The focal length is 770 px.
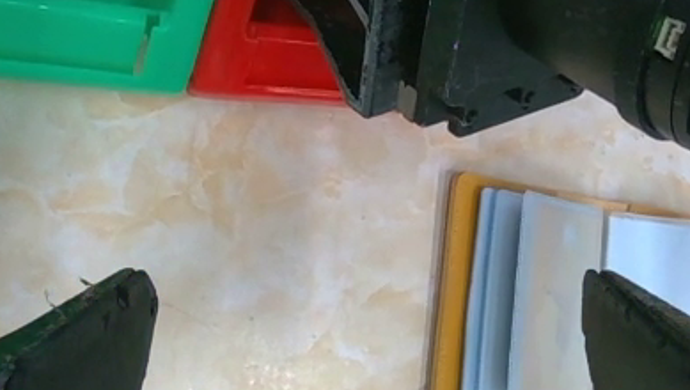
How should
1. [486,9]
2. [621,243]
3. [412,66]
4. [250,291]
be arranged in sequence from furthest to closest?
[621,243] → [250,291] → [412,66] → [486,9]

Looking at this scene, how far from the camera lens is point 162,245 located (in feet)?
0.86

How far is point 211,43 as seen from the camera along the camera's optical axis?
0.23 metres

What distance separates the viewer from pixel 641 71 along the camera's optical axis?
14.2 cm

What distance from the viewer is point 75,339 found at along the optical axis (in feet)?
0.36

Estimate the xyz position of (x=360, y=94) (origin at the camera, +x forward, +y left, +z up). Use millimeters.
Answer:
(192, -4, 25)

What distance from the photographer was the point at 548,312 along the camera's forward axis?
31.2cm

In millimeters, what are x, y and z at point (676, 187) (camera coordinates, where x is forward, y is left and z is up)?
(381, -168, 4)

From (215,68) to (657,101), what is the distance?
0.14m

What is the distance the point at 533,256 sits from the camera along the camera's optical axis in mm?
308

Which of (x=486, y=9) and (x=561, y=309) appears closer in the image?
(x=486, y=9)

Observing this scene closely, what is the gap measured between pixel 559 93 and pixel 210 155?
0.13m

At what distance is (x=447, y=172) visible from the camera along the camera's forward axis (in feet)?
1.04

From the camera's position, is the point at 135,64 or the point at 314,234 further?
the point at 314,234

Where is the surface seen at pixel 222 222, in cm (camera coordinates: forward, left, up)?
(27.3, 4.3, -1.0)

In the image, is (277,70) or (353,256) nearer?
(277,70)

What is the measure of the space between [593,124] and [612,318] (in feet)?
0.80

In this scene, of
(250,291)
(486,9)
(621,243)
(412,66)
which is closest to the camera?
(486,9)

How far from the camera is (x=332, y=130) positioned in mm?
294

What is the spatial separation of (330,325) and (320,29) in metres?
0.12

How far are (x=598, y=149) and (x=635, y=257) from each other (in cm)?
5.3

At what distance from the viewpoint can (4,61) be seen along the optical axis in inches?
8.37

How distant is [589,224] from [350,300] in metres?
0.12
